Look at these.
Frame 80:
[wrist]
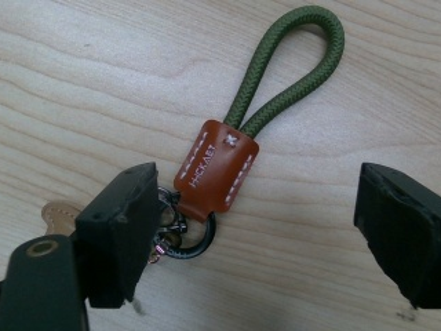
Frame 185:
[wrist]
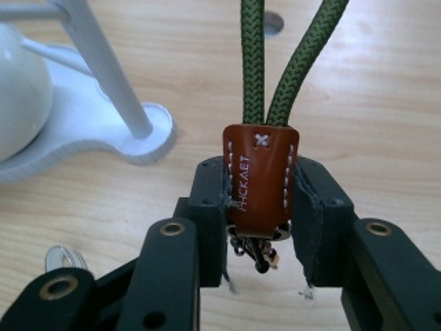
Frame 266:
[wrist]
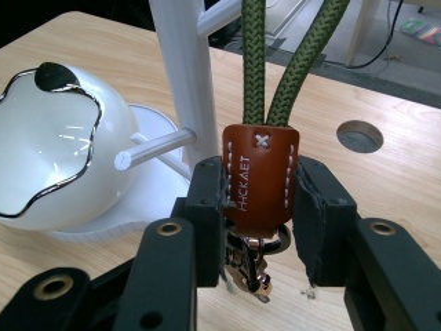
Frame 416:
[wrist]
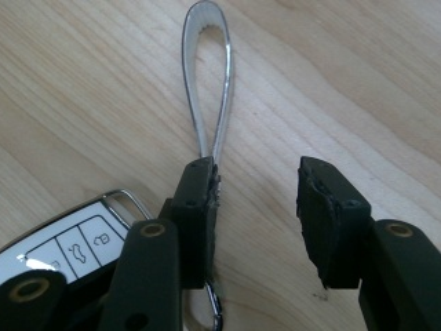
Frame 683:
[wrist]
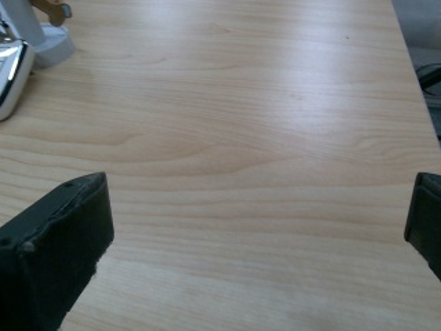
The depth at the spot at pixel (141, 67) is 261 millimeters.
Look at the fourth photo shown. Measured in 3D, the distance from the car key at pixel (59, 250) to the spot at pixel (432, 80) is 180 millimeters.
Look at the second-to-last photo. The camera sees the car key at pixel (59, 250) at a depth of 125 millimeters.
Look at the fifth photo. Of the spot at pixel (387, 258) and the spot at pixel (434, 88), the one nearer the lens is the spot at pixel (387, 258).
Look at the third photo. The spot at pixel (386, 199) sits 272 millimeters from the camera.
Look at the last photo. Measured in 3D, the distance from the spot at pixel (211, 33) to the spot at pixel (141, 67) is 84 millimeters.
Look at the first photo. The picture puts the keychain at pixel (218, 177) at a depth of 118 millimeters.
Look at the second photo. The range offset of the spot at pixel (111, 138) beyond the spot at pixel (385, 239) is 212 millimeters.
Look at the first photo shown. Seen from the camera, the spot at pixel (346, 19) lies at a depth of 131 millimeters.
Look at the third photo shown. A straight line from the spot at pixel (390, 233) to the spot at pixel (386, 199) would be 238 millimeters long.
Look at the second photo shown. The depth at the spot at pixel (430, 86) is 274 millimeters.
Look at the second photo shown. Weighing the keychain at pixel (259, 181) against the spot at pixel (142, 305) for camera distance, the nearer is the spot at pixel (142, 305).
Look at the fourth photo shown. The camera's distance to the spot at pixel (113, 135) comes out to 140 millimeters.
